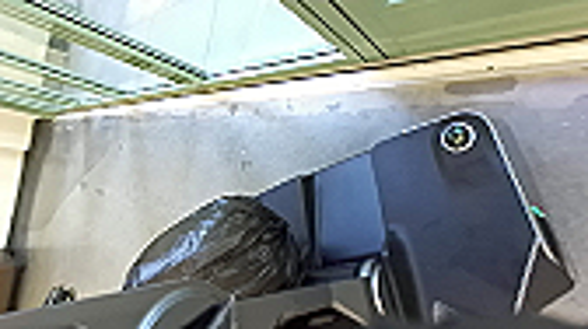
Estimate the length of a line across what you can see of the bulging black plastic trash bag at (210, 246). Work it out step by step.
Physical size ≈ 27.2 cm
Opposite edges: (148, 246), (295, 246)
Size in pixels = 295 - 148 = 147 px
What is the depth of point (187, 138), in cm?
165.3
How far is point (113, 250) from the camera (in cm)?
200.5
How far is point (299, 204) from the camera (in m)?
0.788
